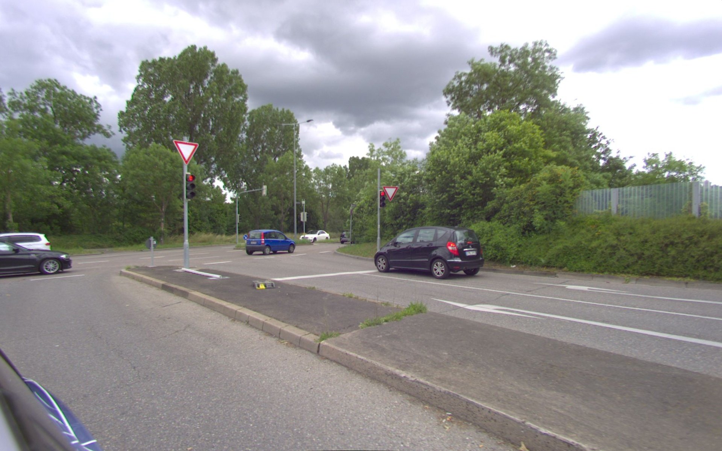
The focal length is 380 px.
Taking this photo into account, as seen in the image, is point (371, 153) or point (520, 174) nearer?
point (520, 174)

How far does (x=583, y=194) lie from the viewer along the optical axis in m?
12.8

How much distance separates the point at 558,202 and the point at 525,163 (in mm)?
2822

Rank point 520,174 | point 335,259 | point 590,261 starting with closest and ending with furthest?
point 590,261 → point 520,174 → point 335,259

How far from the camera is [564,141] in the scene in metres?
20.4

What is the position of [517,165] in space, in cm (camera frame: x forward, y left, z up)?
(1542, -665, 237)

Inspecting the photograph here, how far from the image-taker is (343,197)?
5907cm

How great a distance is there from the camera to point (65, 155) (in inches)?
1386

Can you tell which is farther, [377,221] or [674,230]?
[377,221]

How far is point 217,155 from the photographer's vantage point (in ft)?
179

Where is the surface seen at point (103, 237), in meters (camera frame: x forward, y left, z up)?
(37.34, 25.06, -1.27)

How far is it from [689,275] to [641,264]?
96 centimetres

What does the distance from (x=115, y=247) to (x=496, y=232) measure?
1275 inches

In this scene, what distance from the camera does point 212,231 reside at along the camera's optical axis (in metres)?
56.0

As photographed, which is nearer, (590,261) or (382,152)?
(590,261)

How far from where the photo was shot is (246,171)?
215ft

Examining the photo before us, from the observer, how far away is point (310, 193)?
49.6 m

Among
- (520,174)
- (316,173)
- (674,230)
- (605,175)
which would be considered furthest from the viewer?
(316,173)

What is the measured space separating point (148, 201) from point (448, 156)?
3629cm

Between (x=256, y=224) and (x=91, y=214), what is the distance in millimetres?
25641

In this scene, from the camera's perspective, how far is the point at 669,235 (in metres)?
9.68

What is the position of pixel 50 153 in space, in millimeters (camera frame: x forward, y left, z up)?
(34540, 28051, 6332)

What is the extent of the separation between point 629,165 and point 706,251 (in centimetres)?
1688
